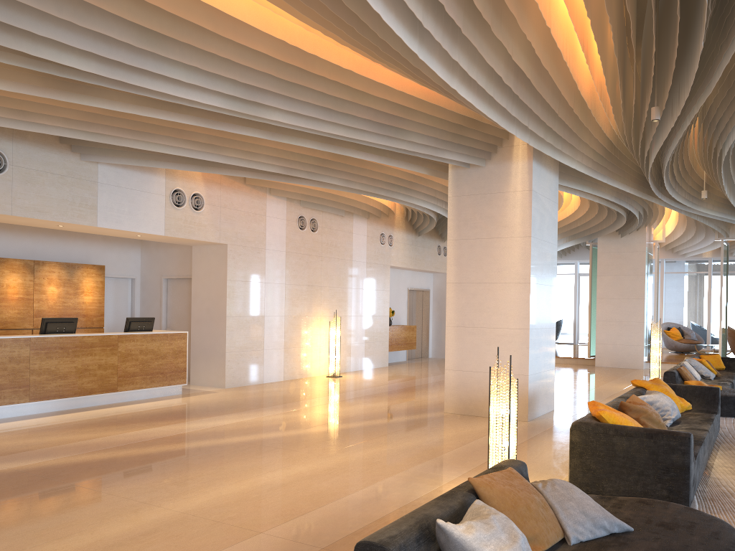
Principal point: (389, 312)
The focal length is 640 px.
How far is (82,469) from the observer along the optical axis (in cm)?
572

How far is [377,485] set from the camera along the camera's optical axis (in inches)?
212

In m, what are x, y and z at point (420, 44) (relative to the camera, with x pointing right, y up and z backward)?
(0.24, 2.14, -5.08)

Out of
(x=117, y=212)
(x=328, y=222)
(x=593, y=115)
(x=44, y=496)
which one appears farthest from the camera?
(x=328, y=222)

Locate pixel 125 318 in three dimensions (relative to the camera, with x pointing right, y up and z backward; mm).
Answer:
(-5294, -119, -12749)

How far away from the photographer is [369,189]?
36.0ft

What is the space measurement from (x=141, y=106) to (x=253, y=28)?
1752mm

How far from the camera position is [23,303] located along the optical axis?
34.5 feet

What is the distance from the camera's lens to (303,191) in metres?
12.7

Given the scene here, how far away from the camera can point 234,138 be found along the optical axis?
8627 millimetres

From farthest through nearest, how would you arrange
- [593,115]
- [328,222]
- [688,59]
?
[328,222]
[593,115]
[688,59]

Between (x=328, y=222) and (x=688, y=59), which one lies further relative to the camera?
(x=328, y=222)

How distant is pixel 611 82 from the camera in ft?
24.5

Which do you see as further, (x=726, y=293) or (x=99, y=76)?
(x=726, y=293)

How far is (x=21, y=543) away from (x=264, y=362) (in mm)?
8406

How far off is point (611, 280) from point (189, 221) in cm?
1149

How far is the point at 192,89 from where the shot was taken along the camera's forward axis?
245 inches

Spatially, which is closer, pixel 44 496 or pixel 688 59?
pixel 44 496

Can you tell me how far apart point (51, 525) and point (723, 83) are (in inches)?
295

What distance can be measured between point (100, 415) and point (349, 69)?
553 cm

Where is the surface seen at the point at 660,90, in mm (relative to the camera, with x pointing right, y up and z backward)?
(2896, 2374, -6799)

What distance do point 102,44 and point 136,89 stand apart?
71 centimetres

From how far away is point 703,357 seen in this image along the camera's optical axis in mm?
13486
